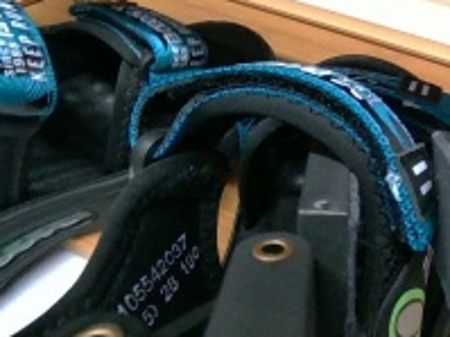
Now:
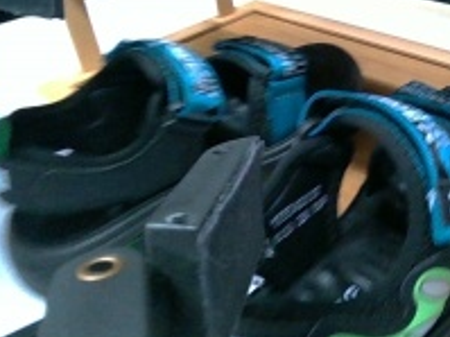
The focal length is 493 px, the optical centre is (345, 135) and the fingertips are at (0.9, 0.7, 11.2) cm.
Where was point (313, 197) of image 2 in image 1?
[177, 254]
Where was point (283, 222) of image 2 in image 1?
[141, 303]
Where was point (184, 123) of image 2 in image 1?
out of view
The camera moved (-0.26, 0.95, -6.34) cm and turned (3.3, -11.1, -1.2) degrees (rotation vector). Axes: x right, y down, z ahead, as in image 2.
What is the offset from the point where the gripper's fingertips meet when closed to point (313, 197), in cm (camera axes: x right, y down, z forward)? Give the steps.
Match in image 1: (177, 254)
Lens distortion: small
Corrected for the turn = (177, 254) rotated by (-3.3, 11.1, 1.2) degrees = (274, 276)
Shift in y = 276 − 197 = 79 px
Pixels from centre = 276 − 135 = 141 px
Depth = (focal length × move down − pixels from centre × move ahead) / shift = (493 × 0.95 − 141 × (-6.34)) / 79 = (468.35 − (-893.94)) / 79 = 1362.29 / 79 = 17.2 cm
Right of the camera = (x − centre x) × depth / focal length = (313 − 345) × 17.2 / 493 = -1.1 cm
Down from the camera = (y − centre y) × depth / focal length = (197 − 135) × 17.2 / 493 = 2.2 cm
Offset = (right, down, depth) − fingertips = (-1.1, 2.2, 17.2) − (0.9, 0.7, 11.2) = (-2.0, 1.5, 6.0) cm
Would closing now pinch that exact spot? no
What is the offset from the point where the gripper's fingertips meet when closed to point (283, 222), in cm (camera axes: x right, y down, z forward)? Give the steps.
Match in image 1: (141, 303)
Lens distortion: small
Corrected for the turn = (141, 303) rotated by (-3.3, 11.1, 1.2) degrees = (239, 321)
Shift in y = 321 − 222 = 99 px
Pixels from centre = 321 − 135 = 186 px
Depth = (focal length × move down − pixels from centre × move ahead) / shift = (493 × 0.95 − 186 × (-6.34)) / 99 = (468.35 − (-1179.24)) / 99 = 1647.59 / 99 = 16.6 cm
Right of the camera = (x − centre x) × depth / focal length = (283 − 345) × 16.6 / 493 = -2.1 cm
Down from the camera = (y − centre y) × depth / focal length = (222 − 135) × 16.6 / 493 = 2.9 cm
Offset = (right, down, depth) − fingertips = (-2.1, 2.9, 16.6) − (0.9, 0.7, 11.2) = (-3.0, 2.2, 5.4) cm
Would closing now pinch that exact spot? no
